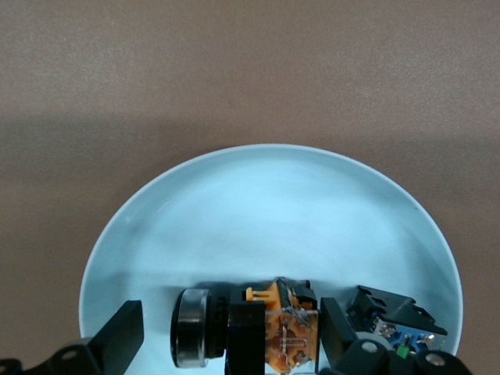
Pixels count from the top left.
Horizontally, the orange switch at (291, 337) is offset from the gripper to the right.
Horizontally, the blue-green switch at (391, 325) is offset from the gripper to the right.
Horizontally, the light blue plate at (274, 202) is offset from the gripper to the right.
The TCP, moving up or down in the tool frame to center on the light blue plate at (274, 202), needs to go 5.8 cm up.
The light blue plate at (274, 202) sits 14.7 cm from the camera.
